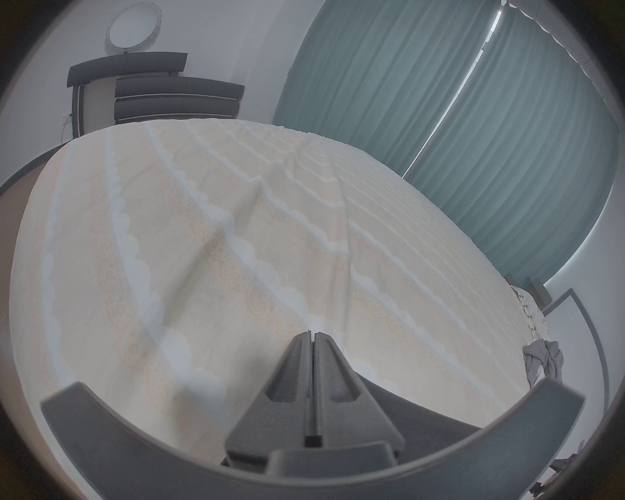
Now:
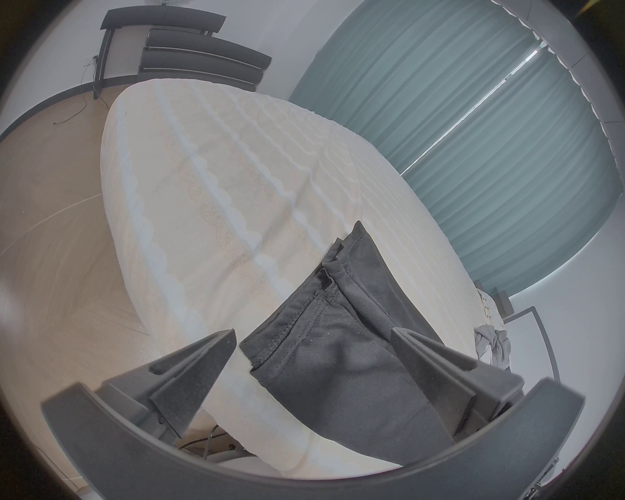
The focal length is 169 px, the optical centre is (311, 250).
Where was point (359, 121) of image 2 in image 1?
[346, 130]
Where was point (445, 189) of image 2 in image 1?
[454, 182]
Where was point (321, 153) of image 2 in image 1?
[276, 174]
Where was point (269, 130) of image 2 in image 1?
[189, 161]
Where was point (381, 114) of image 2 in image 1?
[367, 117]
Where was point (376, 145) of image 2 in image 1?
[369, 151]
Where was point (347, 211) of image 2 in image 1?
[315, 280]
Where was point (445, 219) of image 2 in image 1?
[461, 216]
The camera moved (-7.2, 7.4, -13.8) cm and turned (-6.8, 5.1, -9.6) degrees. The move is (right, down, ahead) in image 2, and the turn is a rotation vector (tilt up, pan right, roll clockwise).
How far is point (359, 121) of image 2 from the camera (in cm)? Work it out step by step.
Match in image 1: (346, 130)
Lens distortion: too large to triangulate
Estimated depth ≈ 138.9 cm
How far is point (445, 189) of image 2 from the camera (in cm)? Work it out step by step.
Match in image 1: (454, 182)
Lens distortion: too large to triangulate
Estimated depth ≈ 117.7 cm
